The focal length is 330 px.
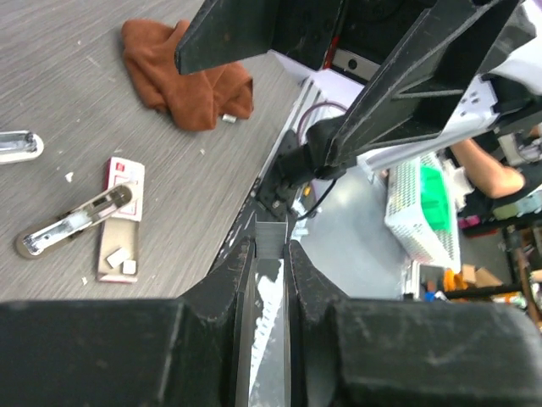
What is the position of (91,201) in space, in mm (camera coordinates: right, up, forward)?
(-170, 3, 312)

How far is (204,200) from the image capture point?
45.6cm

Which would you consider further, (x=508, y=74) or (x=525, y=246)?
(x=525, y=246)

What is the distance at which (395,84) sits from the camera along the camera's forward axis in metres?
0.123

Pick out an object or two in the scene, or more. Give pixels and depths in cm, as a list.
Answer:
- white basket (417, 212): 78.1 cm

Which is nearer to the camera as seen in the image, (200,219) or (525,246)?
(200,219)

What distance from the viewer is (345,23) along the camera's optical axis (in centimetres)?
18.8

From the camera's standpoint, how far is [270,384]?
44.2 centimetres

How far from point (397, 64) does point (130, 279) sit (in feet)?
1.047

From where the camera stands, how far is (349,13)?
0.602 feet

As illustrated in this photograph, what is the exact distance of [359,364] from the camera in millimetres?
32

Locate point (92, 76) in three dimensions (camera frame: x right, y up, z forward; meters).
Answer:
(-0.210, 0.150, 0.387)

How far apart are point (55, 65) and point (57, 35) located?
0.041 metres

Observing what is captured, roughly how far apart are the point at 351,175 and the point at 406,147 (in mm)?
153

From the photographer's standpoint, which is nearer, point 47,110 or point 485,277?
point 47,110

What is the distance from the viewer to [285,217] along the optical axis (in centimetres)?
56.2

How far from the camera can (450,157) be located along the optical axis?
125.9 centimetres

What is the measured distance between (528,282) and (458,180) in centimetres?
190.2
